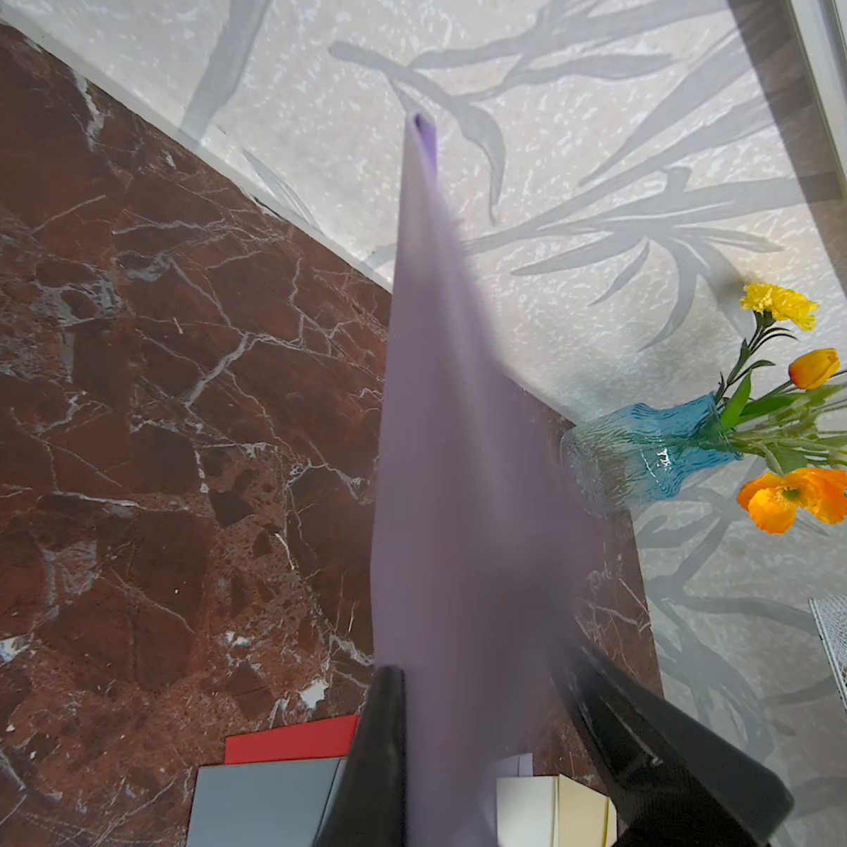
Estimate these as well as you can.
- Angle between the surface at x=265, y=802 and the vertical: 89 deg
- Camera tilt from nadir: 51 deg
